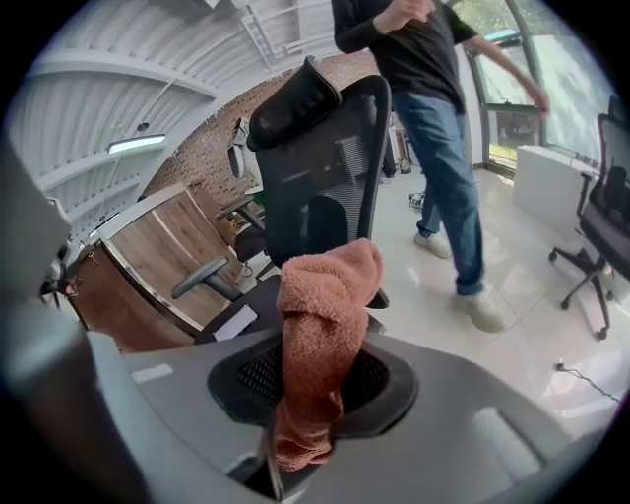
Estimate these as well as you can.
Out of the spot at pixel (192, 278) and the spot at pixel (432, 288), which one is the farther away?
the spot at pixel (432, 288)
Checking: how far is the spot at pixel (323, 220) from my camera right now? Round it.
38 centimetres
Is the spot at pixel (420, 248) less than 200 centimetres away from where the picture was taken?
yes
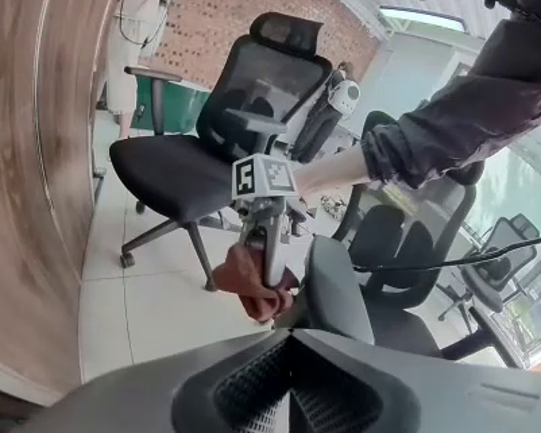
Out of the spot at pixel (347, 173) and the spot at pixel (458, 354), which one is the farther away?
the spot at pixel (458, 354)
Checking: how far is the spot at pixel (201, 123) from my camera right now? Round it.
95 centimetres
Is the spot at pixel (281, 194) less than 10 centimetres away from where the picture was taken?
no
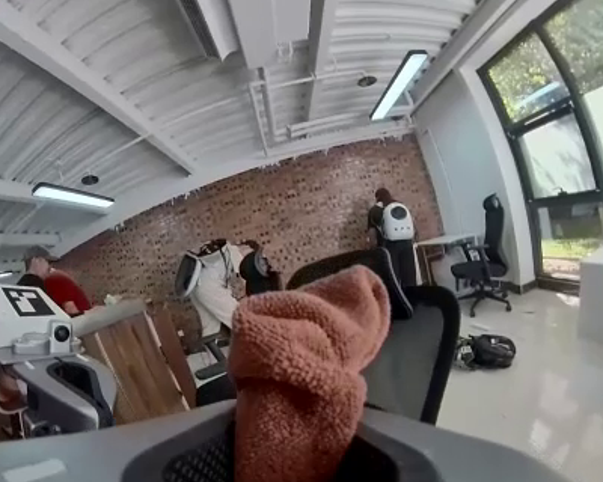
Out of the spot at pixel (125, 161) and the spot at pixel (187, 220), which one is the farther away?
the spot at pixel (187, 220)
Checking: how far is the spot at pixel (290, 167) from my camera right now? Round it.
331 centimetres
Is the spot at pixel (339, 193) less than 490 centimetres away from where the picture was taken?
yes
